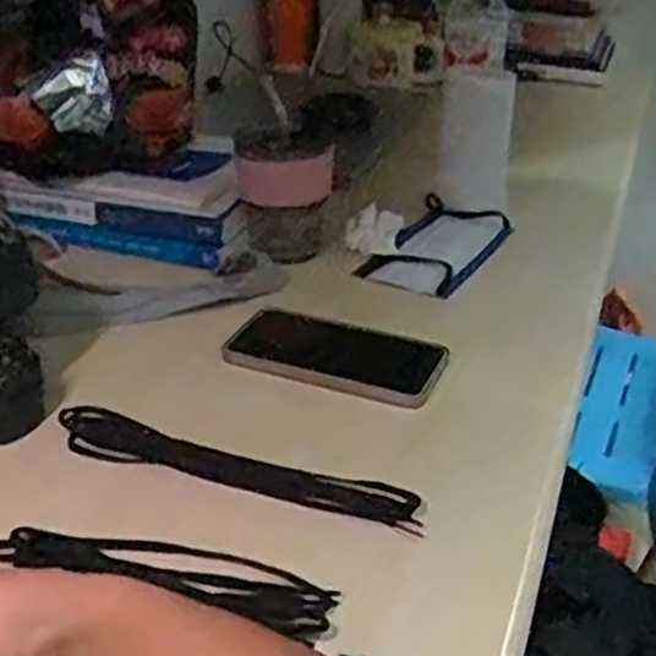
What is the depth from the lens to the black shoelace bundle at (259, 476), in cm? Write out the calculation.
Edge pixels: (57, 421), (417, 510)
Real size across the line of sight ≈ 22.8 cm
Apparent size = √((417 − 57)² + (510 − 421)²) = 371 px
Focal length ≈ 900 px
Distance from the camera = focal length × real size / apparent size = 900 × 22.8 / 371 = 55.3 cm
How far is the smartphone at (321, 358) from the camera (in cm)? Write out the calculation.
Edge pixels: (233, 334), (437, 381)
Real size across the line of sight ≈ 15.6 cm
Apparent size = √((437 − 233)² + (381 − 334)²) = 209 px
Distance from the camera = focal length × real size / apparent size = 900 × 15.6 / 209 = 67.2 cm
